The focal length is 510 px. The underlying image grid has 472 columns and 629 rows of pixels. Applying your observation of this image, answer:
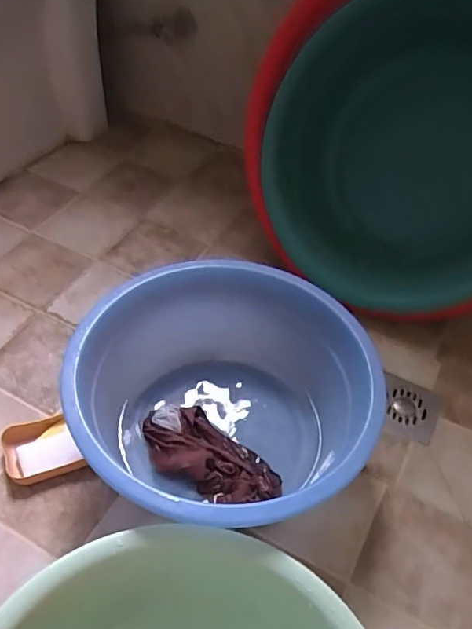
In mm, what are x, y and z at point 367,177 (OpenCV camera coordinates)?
(237, -243, 969)

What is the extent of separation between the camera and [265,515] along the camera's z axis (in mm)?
461

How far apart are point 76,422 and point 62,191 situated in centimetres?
68.5

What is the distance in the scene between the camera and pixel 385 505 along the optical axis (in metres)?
0.638

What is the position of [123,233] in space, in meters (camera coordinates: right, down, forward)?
(-0.217, -0.151, 1.004)

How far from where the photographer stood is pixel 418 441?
0.723 m

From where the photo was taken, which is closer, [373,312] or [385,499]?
[385,499]

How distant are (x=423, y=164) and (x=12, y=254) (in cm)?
74.3

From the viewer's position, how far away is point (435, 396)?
0.776 metres

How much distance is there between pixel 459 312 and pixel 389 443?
248mm

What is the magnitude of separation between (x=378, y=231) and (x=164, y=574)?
753 millimetres

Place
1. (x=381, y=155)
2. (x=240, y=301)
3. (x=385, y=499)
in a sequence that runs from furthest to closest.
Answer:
(x=381, y=155) → (x=240, y=301) → (x=385, y=499)

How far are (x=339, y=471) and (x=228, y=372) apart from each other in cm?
30.2

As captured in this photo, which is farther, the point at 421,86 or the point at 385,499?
the point at 421,86

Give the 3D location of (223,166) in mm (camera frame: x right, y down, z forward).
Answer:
(-27, -303, 1112)

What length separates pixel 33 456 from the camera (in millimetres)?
629

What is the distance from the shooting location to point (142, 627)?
48.9 centimetres

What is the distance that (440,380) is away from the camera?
79.4cm

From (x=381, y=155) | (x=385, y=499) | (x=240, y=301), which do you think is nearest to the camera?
(x=385, y=499)

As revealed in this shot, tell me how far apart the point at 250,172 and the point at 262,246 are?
148mm

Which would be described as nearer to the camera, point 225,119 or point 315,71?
point 315,71

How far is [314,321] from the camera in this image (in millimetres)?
688

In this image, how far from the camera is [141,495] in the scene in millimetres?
467
